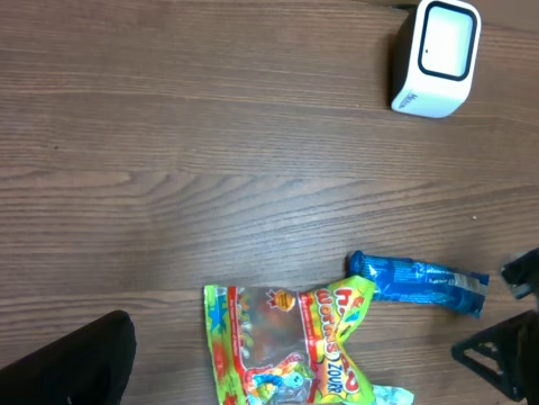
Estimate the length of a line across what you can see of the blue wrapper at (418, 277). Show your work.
True size: about 4.8 cm
Opposite edges: (414, 302), (421, 261)
Size in pixels = sqrt((421 - 414)^2 + (302 - 261)^2) = 42 px
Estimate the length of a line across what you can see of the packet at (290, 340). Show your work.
True size: about 14.2 cm
Opposite edges: (209, 341), (345, 340)
Size in pixels = sqrt((345 - 209)^2 + (341 - 340)^2) = 136 px
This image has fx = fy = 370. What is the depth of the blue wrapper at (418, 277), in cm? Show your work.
Depth = focal length * true size / size in pixels = 370 * 4.8 / 42 = 42.3 cm
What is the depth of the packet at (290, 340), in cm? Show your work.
Depth = focal length * true size / size in pixels = 370 * 14.2 / 136 = 38.6 cm
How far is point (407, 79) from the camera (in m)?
0.44
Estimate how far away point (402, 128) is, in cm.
48.9
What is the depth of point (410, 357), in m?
0.44
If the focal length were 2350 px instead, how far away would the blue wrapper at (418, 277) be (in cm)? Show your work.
Depth = focal length * true size / size in pixels = 2350 * 4.8 / 42 = 268.6 cm
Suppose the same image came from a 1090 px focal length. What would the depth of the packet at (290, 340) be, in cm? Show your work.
Depth = focal length * true size / size in pixels = 1090 * 14.2 / 136 = 113.8 cm
